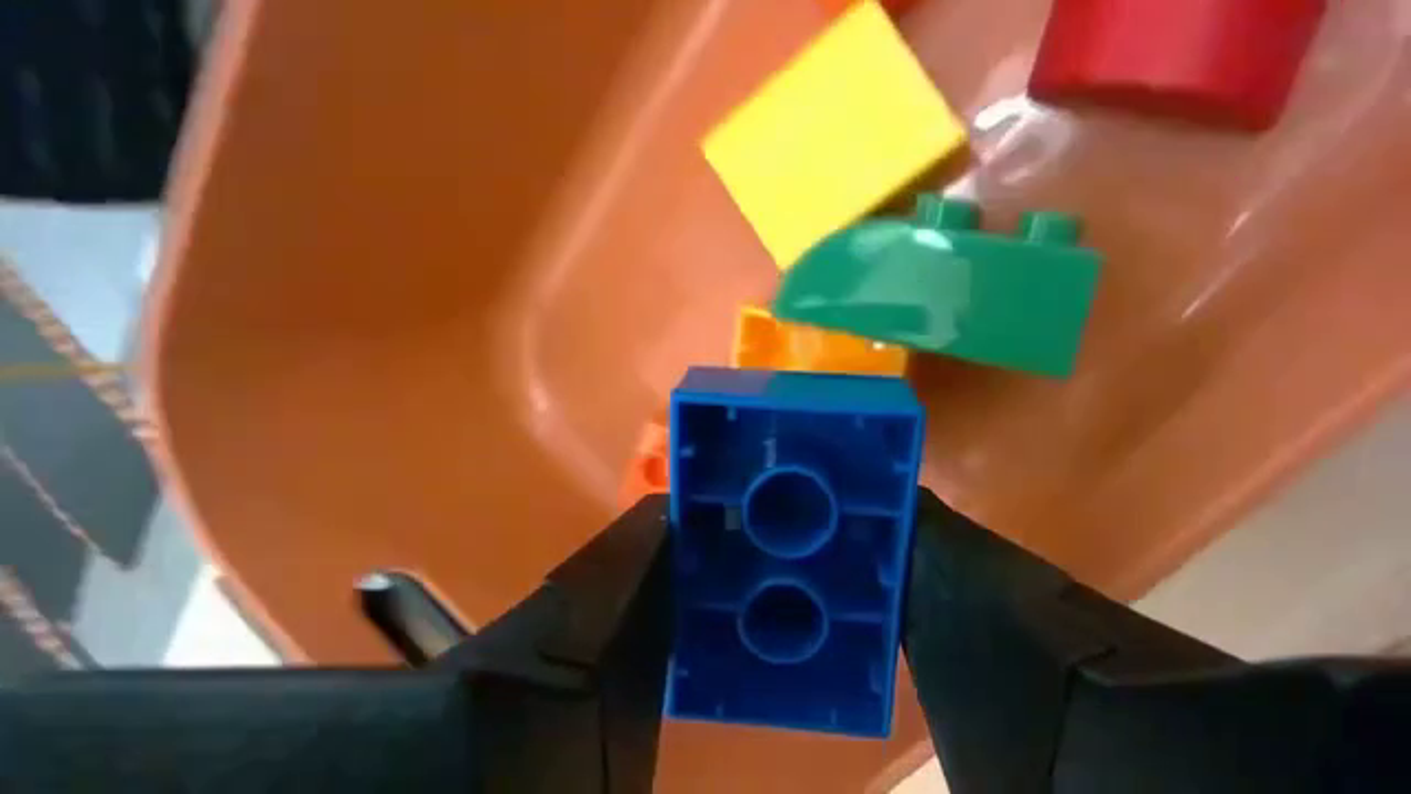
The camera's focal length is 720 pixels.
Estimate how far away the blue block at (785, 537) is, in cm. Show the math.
Real size ≈ 4.9 cm
Edge pixels: (768, 727), (800, 373)
Apparent size = √((800 - 768)² + (727 - 373)²) = 355 px
Depth = focal length × real size / apparent size = 720 × 4.9 / 355 = 9.9 cm
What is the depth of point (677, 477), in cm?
9.2
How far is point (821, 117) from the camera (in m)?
0.117
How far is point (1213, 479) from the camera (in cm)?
9.3
